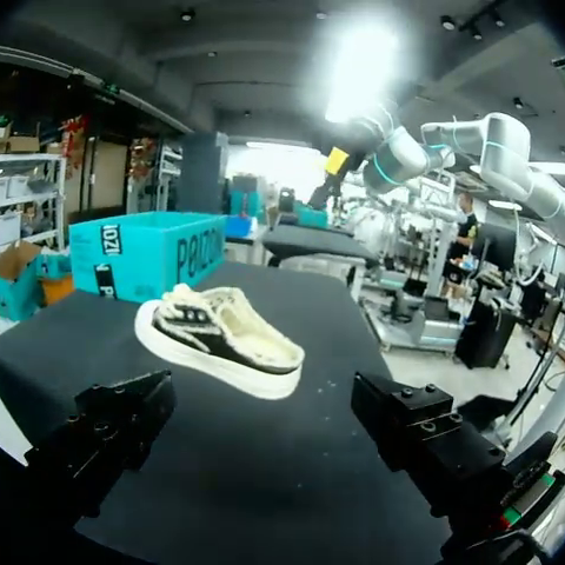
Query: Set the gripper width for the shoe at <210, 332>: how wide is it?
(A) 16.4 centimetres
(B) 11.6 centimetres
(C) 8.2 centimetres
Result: B
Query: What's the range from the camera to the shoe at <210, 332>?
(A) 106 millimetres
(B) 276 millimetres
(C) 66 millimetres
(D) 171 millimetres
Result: B
